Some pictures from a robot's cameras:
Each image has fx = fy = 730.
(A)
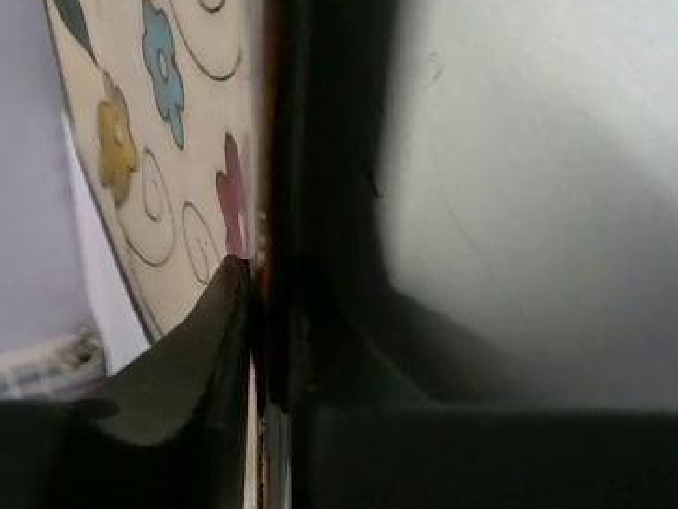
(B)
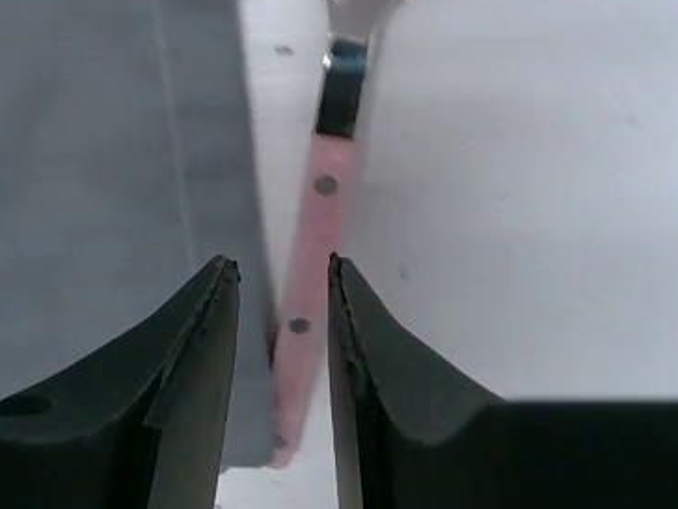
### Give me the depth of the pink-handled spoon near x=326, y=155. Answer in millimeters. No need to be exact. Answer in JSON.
{"result_mm": 194}

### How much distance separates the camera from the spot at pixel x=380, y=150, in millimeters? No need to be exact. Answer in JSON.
{"result_mm": 199}

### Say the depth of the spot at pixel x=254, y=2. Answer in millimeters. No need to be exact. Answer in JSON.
{"result_mm": 179}

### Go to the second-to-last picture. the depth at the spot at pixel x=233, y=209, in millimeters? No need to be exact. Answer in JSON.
{"result_mm": 149}

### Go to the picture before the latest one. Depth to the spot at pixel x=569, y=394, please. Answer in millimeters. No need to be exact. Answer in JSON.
{"result_mm": 87}

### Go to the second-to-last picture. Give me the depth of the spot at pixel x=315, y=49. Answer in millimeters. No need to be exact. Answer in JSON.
{"result_mm": 114}

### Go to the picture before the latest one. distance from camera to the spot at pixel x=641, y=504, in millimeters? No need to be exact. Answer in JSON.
{"result_mm": 33}

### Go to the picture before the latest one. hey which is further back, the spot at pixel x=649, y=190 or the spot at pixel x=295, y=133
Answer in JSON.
{"result": "spot at pixel x=295, y=133"}

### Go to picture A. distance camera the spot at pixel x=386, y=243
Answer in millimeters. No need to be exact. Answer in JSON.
{"result_mm": 113}

